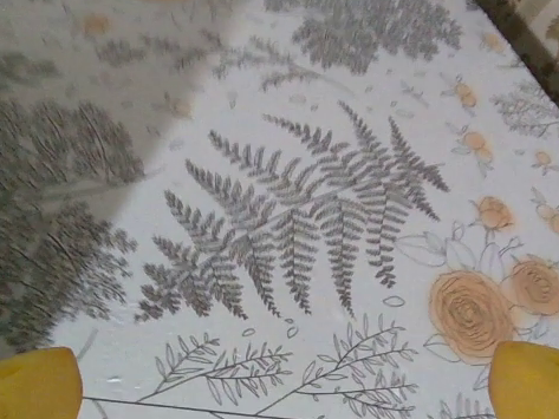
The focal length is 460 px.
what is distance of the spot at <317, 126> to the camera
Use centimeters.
22.8 cm
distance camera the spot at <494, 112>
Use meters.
0.264 m
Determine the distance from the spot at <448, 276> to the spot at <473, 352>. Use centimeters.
3.3 cm
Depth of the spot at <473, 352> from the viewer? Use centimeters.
19.1 cm
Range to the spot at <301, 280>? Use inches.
7.4 in
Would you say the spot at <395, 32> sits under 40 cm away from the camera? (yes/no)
yes
